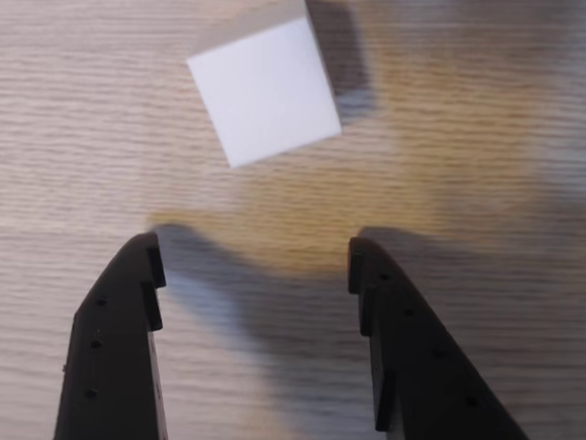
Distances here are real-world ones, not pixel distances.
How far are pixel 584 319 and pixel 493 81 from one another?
97mm

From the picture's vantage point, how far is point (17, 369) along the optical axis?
5.34 inches

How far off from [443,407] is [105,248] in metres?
0.115

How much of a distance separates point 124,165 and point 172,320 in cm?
5.9

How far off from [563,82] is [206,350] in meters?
0.157

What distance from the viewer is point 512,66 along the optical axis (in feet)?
0.373

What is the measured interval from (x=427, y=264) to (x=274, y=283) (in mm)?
57

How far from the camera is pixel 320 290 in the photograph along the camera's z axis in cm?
13.1

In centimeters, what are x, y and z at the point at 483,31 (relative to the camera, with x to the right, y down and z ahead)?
(6.1, -6.0, 11.1)

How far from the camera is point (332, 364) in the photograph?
0.136 meters

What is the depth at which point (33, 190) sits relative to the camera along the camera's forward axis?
0.400 ft

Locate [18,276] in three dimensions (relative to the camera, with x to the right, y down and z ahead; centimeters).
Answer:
(-10.0, 2.1, 12.9)

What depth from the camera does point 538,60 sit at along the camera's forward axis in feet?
0.372

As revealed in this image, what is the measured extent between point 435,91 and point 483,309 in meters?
0.081

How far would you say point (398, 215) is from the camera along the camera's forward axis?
124 millimetres

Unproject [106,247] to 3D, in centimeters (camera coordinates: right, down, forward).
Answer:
(-6.6, 1.0, 12.6)

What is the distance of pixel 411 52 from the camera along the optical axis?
112mm

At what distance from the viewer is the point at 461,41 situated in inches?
4.40
